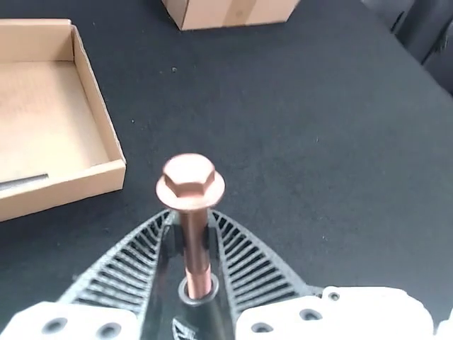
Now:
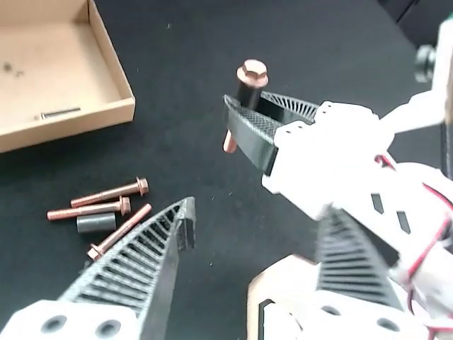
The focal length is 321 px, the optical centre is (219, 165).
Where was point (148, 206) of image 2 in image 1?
hidden
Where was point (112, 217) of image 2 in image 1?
hidden
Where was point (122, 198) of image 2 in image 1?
hidden
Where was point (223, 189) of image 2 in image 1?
hidden
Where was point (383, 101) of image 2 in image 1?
[445, 128]
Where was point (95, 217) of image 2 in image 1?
hidden
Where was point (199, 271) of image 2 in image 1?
out of view
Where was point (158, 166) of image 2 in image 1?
hidden
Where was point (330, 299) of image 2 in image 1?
on the gripper
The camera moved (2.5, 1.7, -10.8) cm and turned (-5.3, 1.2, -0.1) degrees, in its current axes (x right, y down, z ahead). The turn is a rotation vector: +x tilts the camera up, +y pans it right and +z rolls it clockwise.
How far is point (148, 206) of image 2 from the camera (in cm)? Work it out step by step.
Match in image 1: hidden, so can't triangulate
Estimated depth ≈ 36.2 cm
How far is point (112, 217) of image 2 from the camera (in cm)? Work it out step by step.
Match in image 1: hidden, so can't triangulate
Estimated depth ≈ 34.1 cm
